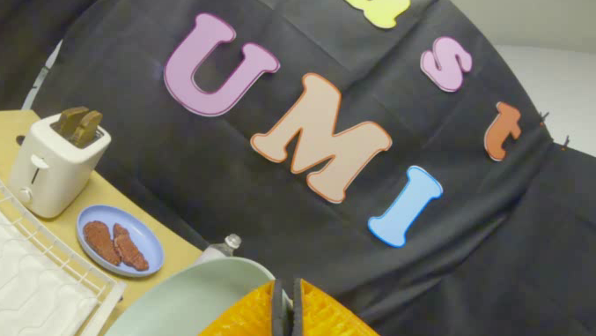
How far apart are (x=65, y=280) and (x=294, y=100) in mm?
732

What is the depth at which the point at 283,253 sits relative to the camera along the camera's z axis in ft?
2.801

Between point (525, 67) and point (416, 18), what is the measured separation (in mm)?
1515

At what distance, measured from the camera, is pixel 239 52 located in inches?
29.60

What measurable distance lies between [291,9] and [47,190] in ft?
2.717

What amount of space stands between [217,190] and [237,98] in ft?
0.994

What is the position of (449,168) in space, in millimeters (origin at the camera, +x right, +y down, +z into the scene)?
(520, 0, 896)

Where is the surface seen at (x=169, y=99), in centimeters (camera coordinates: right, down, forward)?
(-36.4, -22.5, 74.2)

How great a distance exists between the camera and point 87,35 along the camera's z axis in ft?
2.159

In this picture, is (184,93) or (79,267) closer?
(79,267)

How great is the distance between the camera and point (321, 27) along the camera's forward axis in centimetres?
77.6

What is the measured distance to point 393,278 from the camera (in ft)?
2.983

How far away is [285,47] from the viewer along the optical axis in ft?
2.525

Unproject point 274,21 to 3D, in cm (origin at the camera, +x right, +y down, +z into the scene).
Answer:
(-6.8, -49.7, 75.2)

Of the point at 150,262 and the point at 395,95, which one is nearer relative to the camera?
the point at 150,262

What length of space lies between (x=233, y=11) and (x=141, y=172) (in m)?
0.613

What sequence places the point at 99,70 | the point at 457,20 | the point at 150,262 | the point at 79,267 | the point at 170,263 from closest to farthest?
the point at 79,267, the point at 150,262, the point at 170,263, the point at 99,70, the point at 457,20

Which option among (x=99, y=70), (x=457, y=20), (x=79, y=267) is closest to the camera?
(x=79, y=267)

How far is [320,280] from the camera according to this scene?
2.847ft

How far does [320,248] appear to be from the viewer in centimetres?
86.8

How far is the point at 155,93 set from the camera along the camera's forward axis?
0.733 m

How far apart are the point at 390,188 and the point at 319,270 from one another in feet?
1.235

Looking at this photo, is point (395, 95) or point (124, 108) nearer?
point (124, 108)
